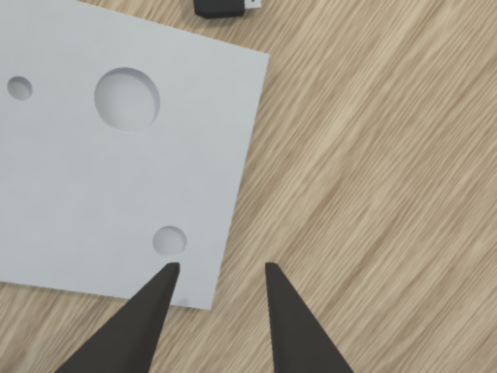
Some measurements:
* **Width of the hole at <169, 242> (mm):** 20 millimetres
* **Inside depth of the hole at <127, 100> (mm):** 5 millimetres
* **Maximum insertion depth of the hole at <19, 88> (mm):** 4 millimetres
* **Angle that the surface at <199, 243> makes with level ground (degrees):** 0°
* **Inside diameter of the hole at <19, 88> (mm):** 12 millimetres
